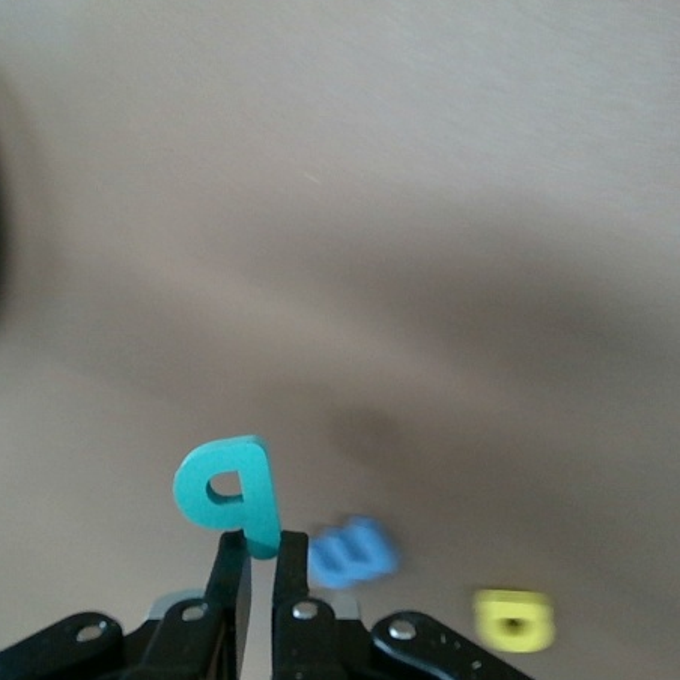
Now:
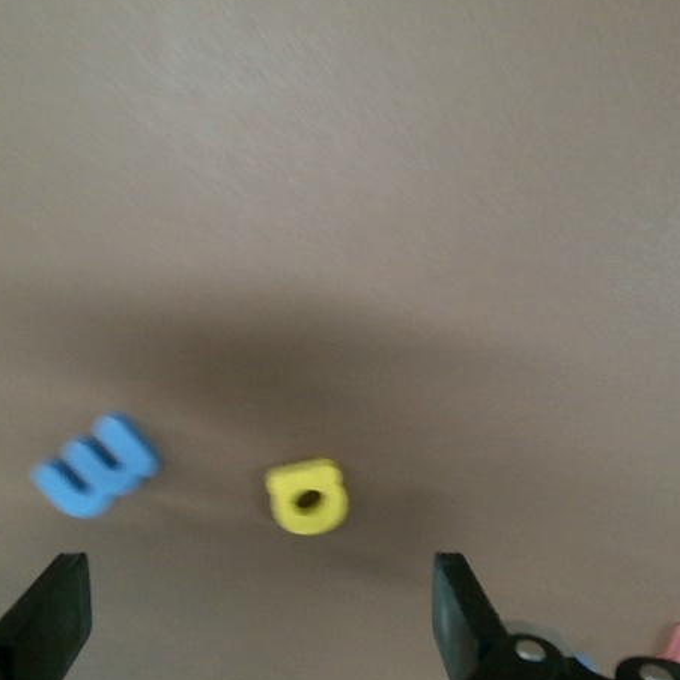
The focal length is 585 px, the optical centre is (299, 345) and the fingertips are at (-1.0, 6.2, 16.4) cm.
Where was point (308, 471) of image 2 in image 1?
[519, 602]
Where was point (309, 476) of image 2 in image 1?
[519, 606]
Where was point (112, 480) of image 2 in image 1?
[359, 569]
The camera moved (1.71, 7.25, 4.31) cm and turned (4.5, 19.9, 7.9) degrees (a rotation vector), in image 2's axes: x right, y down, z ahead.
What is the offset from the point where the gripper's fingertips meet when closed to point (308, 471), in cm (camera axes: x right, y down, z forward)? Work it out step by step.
In image 1: (519, 602)
Lens distortion: small
With the camera's turn undone = (519, 602) rotated by (-4.5, -19.9, -7.9) degrees = (345, 619)
Shift in y = 619 − 471 = 148 px
Pixels from centre = 619 − 345 = 274 px
Depth = (focal length × move down − pixels from centre × move ahead) ÷ shift = (585 × 7.25 − 274 × 4.31) ÷ 148 = (4241.25 − 1180.94) ÷ 148 = 3060.31 ÷ 148 = 20.7 cm
Right of the camera = (x − centre x) × depth ÷ focal length = (308 − 299) × 20.7 ÷ 585 = 0.3 cm
Down from the camera = (y − centre y) × depth ÷ focal length = (471 − 345) × 20.7 ÷ 585 = 4.5 cm
From the fingertips = (right, down, depth) − fingertips = (0.3, 4.5, 20.7) − (-1.0, 6.2, 16.4) = (1.3, -1.7, 4.3) cm
If I closed now, would that point be between the fingertips? no
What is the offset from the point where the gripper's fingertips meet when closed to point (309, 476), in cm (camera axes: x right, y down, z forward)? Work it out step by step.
In image 1: (519, 606)
Lens distortion: small
With the camera's turn undone = (519, 606) rotated by (-4.5, -19.9, -7.9) degrees = (345, 623)
Shift in y = 623 − 476 = 147 px
Pixels from centre = 623 − 345 = 278 px
Depth = (focal length × move down − pixels from centre × move ahead) ÷ shift = (585 × 7.25 − 278 × 4.31) ÷ 147 = (4241.25 − 1198.18) ÷ 147 = 3043.07 ÷ 147 = 20.7 cm
Right of the camera = (x − centre x) × depth ÷ focal length = (309 − 299) × 20.7 ÷ 585 = 0.4 cm
Down from the camera = (y − centre y) × depth ÷ focal length = (476 − 345) × 20.7 ÷ 585 = 4.6 cm
From the fingertips = (right, down, depth) − fingertips = (0.4, 4.6, 20.7) − (-1.0, 6.2, 16.4) = (1.4, -1.6, 4.3) cm
If I closed now, would that point be between the fingertips? no
